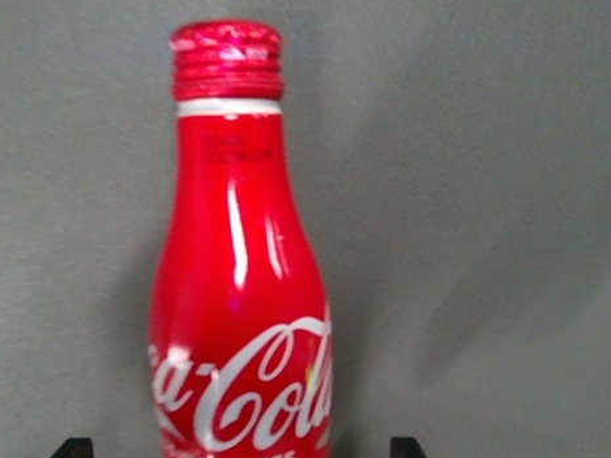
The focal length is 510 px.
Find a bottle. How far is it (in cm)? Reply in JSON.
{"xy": [240, 332], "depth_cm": 11.1}
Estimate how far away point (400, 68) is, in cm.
15.2
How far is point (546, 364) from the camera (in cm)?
18.2
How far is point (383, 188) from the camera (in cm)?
16.0
